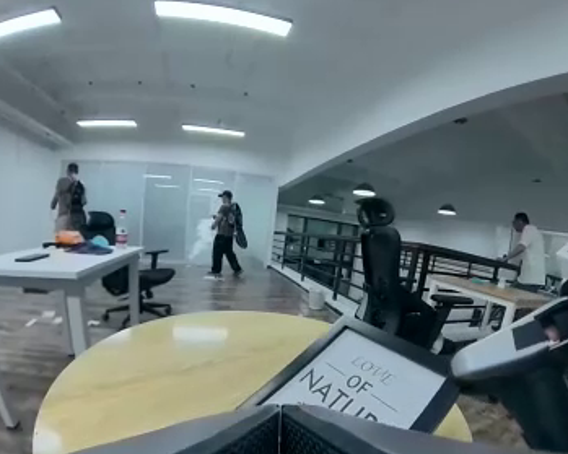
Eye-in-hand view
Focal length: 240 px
Q1. If I'm looking through this camera, how far away is point (192, 100) (centimeters)? A rough figure will do. Digits only.
A1. 511

Q2. Camera distance of point (189, 178) (centimeters)? A rough figure will do. Digits only.
A2. 577

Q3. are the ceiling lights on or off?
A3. on

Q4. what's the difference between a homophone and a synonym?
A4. Homophones sound the same but differ in meaning, while synonyms are different words with the same or nearly the same meaning.

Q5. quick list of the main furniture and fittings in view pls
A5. tables, office chairs, framed sign, railing, ceiling lights

Q6. How far into the scene is the white table seen at (65, 270), counting from the camera (centimeters)? A rough figure will do. Digits only.
A6. 63

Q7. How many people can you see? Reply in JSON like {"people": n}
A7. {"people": 3}

Q8. Compute the depth of point (336, 80) in camera coordinates. (Unit: centimeters) A rough figure will do. Digits only.
A8. 400

